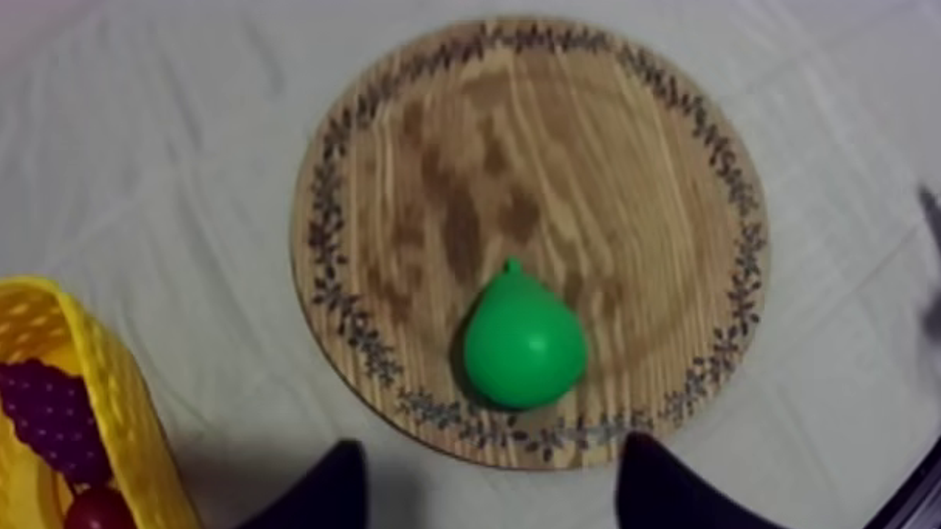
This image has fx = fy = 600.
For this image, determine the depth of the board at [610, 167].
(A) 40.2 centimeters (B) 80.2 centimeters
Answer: A
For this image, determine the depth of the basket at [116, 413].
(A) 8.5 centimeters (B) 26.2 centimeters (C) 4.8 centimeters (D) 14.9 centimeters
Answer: B
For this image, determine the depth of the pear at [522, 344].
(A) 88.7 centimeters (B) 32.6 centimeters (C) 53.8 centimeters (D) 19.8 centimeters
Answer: B
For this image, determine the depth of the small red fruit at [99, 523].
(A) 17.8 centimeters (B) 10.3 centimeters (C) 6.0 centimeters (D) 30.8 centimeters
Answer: D
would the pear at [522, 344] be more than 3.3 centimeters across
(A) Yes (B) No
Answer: A
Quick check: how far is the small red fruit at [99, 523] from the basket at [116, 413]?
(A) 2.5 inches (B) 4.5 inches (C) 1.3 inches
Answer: B
